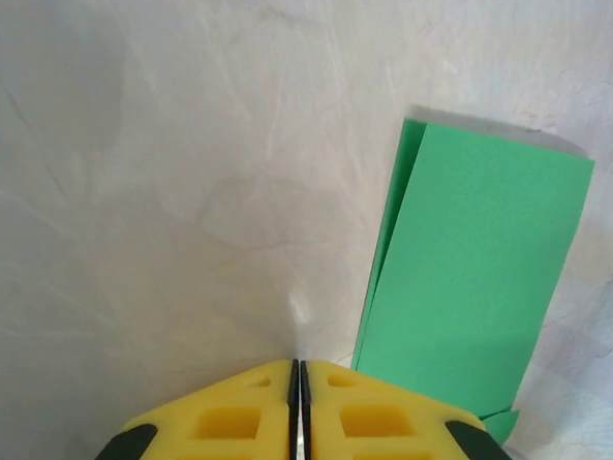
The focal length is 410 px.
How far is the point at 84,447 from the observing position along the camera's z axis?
0.230 ft

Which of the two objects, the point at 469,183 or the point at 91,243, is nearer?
the point at 91,243

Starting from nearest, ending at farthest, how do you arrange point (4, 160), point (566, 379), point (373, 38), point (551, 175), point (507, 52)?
point (4, 160)
point (373, 38)
point (507, 52)
point (551, 175)
point (566, 379)

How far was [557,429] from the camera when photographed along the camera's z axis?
0.216 meters

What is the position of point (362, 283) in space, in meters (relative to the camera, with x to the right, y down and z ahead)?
(0.013, 0.013, 0.098)

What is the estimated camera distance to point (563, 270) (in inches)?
6.39

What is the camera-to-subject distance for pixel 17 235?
0.182ft

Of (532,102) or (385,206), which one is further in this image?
(532,102)

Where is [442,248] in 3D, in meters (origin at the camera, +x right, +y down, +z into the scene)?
(0.037, 0.005, 0.113)

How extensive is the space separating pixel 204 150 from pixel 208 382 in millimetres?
46

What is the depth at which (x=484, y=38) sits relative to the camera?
98 mm

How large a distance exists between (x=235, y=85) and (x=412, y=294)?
73mm

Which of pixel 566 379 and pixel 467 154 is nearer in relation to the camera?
pixel 467 154

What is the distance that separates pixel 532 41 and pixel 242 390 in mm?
114

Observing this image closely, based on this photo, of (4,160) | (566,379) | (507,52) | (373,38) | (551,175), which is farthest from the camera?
(566,379)

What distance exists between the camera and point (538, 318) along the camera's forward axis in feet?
0.528

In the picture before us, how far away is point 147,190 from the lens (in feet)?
0.210

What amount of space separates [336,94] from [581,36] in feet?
0.303

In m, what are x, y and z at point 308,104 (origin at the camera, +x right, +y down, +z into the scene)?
(0.000, -0.023, 0.076)

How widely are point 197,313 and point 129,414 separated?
2.2 centimetres

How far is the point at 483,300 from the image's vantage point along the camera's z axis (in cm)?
13.3

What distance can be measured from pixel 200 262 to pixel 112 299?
0.016 meters

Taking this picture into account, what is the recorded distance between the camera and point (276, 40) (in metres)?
0.069
